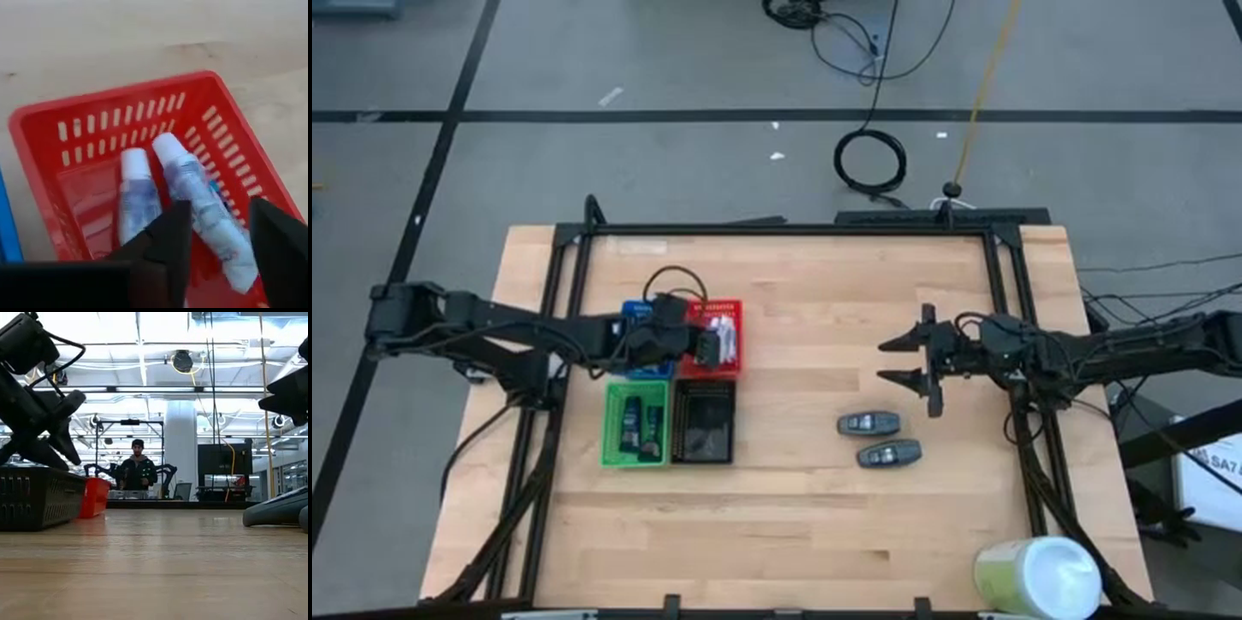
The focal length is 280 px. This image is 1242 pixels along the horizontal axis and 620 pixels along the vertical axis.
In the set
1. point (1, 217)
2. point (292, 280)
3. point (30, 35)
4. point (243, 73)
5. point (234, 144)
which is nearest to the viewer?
point (292, 280)

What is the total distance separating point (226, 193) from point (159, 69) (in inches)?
4.71

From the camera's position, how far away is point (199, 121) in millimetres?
170

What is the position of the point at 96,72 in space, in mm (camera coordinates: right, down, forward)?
(-42, -60, 212)

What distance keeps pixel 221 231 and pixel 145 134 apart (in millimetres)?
75

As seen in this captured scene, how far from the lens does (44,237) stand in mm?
159

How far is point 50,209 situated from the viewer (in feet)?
0.356

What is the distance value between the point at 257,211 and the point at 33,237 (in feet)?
0.405

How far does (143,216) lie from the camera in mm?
152

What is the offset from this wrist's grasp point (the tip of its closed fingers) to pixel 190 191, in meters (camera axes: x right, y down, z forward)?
(-0.005, 0.001, 0.048)

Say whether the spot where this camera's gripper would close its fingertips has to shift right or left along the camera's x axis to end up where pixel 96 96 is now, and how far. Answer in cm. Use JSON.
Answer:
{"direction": "left", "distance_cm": 5.3}

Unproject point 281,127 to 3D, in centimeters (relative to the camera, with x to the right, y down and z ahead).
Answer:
(11.9, -2.4, 24.5)

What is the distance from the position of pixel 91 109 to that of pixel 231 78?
16.0 centimetres

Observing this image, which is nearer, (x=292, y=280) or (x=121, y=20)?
(x=292, y=280)

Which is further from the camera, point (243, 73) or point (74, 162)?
point (243, 73)

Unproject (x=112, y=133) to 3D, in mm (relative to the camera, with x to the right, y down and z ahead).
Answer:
(-23, -11, 162)

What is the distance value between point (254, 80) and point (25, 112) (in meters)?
0.210

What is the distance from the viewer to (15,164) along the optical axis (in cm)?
17.1

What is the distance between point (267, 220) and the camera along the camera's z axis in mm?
79

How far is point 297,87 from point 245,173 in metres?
0.179

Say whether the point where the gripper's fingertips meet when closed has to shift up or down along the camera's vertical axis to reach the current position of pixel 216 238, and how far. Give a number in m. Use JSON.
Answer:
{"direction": "down", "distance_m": 0.026}

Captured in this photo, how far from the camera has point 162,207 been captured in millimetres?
176

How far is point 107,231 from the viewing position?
16.7cm

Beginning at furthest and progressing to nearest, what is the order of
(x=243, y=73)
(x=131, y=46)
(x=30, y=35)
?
(x=243, y=73), (x=131, y=46), (x=30, y=35)

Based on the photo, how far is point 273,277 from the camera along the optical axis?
0.075 m

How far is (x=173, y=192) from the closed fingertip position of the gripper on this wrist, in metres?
0.057

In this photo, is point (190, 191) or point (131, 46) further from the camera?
point (131, 46)
